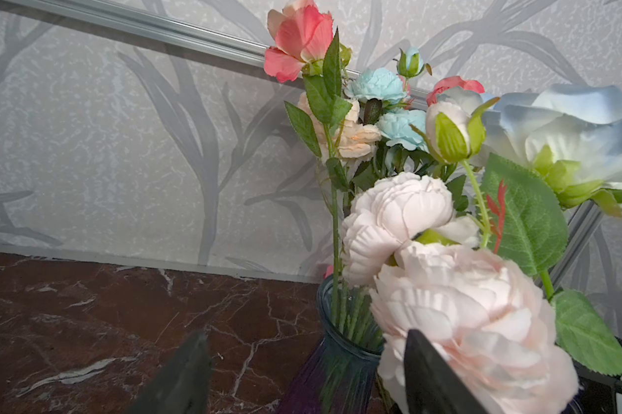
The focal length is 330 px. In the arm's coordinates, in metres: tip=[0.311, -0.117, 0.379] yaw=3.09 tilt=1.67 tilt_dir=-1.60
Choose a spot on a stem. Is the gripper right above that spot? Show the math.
Stem: at (471, 174)
Spot straight below the gripper: below the image
Gap right in the image ≈ 0.083 m
Gap up in the image ≈ 0.089 m
Image right, in the arm's axes = (cos(yaw), sin(yaw)) = (cos(3.09), sin(3.09)) = (-0.999, 0.052)
Image up, in the arm's axes = (-sin(yaw), cos(yaw)) = (-0.052, -0.999)
Move = gap right · image right + gap up · image up = 0.083 · (-0.999, 0.052) + 0.089 · (-0.052, -0.999) = (-0.088, -0.085) m
Goal = tip + move = (0.311, -0.117) + (-0.088, -0.085) = (0.223, -0.202) m
Distance to move = √((-0.088)² + (-0.085)²) = 0.122 m
Lined up (within 0.02 m)? 0.122 ≥ 0.02, so no
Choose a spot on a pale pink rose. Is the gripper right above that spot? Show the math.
Pale pink rose: at (457, 293)
Spot straight below the gripper: below the image
Gap right in the image ≈ 0.054 m
Gap up in the image ≈ 0.024 m
Image right, in the arm's axes = (cos(yaw), sin(yaw)) = (cos(3.09), sin(3.09)) = (-0.999, 0.052)
Image up, in the arm's axes = (-sin(yaw), cos(yaw)) = (-0.052, -0.999)
Move = gap right · image right + gap up · image up = 0.054 · (-0.999, 0.052) + 0.024 · (-0.052, -0.999) = (-0.055, -0.021) m
Goal = tip + move = (0.311, -0.117) + (-0.055, -0.021) = (0.256, -0.138) m
Distance to move = √((-0.055)² + (-0.021)²) = 0.059 m
Lined up (within 0.02 m)? 0.059 ≥ 0.02, so no
